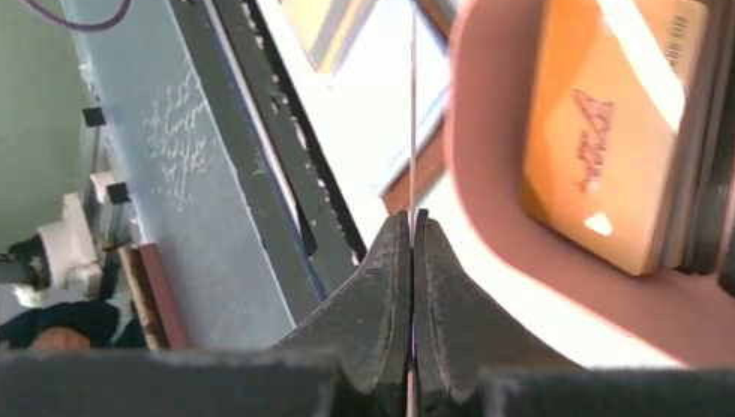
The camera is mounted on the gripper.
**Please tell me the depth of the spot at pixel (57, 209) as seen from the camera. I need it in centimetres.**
I'd say 201.1 cm.

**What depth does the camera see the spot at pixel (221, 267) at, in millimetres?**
The depth is 612 mm.

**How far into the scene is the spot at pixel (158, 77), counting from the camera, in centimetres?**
About 65.4 cm from the camera.

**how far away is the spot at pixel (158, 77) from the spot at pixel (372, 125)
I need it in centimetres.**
About 40.0 cm.

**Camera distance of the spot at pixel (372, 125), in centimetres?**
The spot at pixel (372, 125) sits about 32.6 cm away.

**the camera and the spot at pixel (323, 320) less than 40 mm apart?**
no

